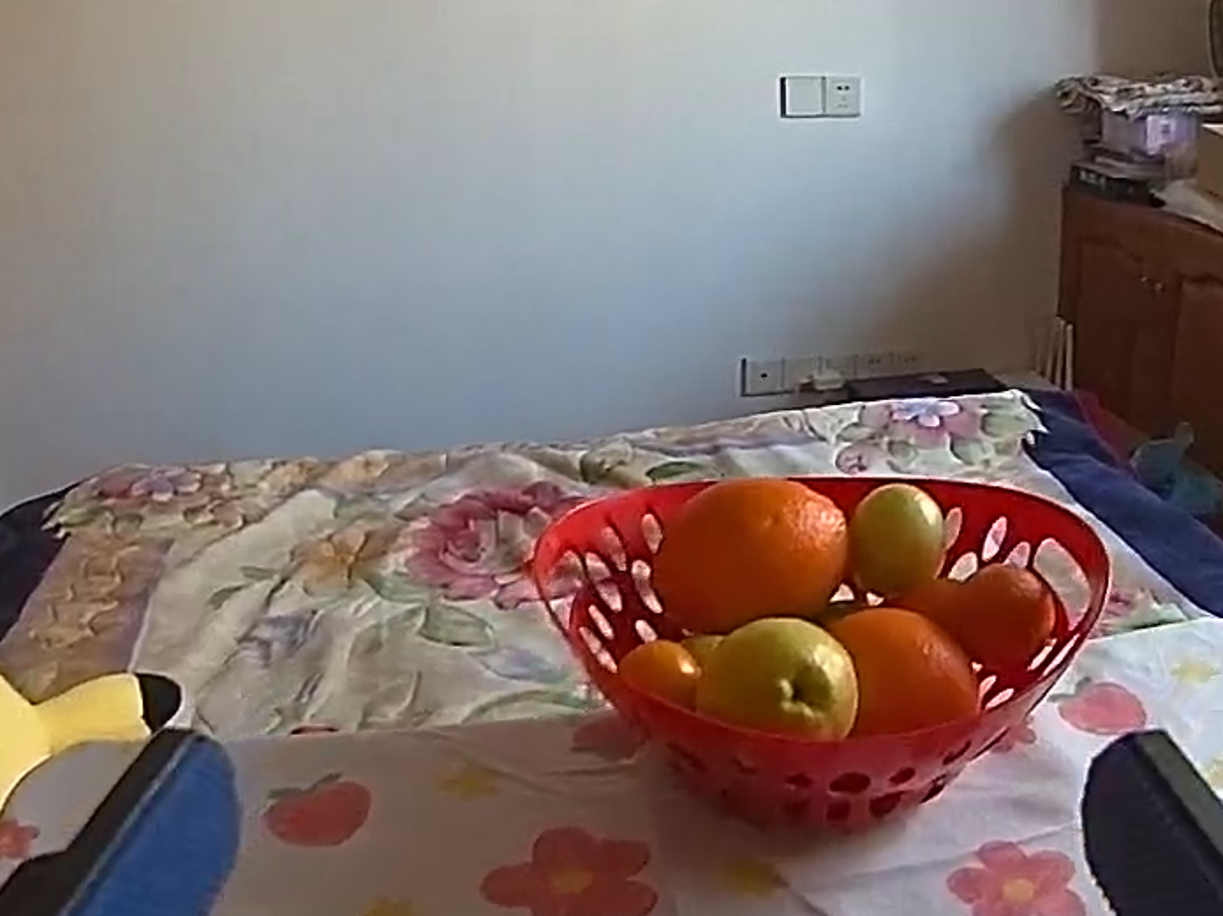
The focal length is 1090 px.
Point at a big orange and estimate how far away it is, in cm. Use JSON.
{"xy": [755, 543], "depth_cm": 48.2}
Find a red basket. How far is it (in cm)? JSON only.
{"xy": [818, 767], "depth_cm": 37.0}
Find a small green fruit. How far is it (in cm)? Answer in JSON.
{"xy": [894, 536], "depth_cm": 50.9}
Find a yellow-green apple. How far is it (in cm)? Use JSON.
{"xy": [783, 677], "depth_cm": 37.2}
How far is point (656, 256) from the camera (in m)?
2.230
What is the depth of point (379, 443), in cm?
226.0
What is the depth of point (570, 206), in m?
2.161
